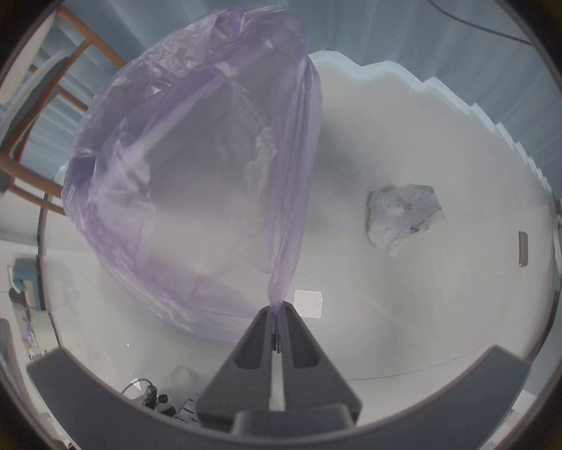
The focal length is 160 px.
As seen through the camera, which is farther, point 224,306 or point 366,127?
point 366,127

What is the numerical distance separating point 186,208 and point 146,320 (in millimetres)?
316

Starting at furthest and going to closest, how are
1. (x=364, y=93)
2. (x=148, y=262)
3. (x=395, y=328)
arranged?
(x=364, y=93) > (x=148, y=262) > (x=395, y=328)

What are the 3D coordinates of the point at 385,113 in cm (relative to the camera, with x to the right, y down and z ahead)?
(25.1, -26.6, 28.4)

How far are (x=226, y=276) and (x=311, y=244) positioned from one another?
0.154 m

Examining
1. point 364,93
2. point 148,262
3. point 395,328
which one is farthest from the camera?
point 364,93

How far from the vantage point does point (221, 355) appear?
0.244m

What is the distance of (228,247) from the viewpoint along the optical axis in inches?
9.88

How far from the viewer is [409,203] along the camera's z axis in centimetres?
18.9

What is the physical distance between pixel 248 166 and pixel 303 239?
16.0 centimetres

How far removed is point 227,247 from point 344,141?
0.302 metres

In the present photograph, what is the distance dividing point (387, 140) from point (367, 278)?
284mm

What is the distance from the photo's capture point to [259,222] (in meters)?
0.252

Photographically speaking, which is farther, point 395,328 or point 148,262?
point 148,262

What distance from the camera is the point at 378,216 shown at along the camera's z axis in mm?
229

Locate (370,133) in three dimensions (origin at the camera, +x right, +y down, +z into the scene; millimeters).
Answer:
(192, -195, 281)

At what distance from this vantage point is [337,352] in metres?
0.221

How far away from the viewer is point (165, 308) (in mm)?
249

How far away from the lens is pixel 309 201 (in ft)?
0.900

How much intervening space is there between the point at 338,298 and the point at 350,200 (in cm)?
16.8

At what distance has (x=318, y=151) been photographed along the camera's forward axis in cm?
28.7

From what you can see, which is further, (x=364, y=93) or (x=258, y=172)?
(x=364, y=93)

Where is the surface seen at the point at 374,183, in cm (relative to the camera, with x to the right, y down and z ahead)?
(17.5, -7.7, 26.3)
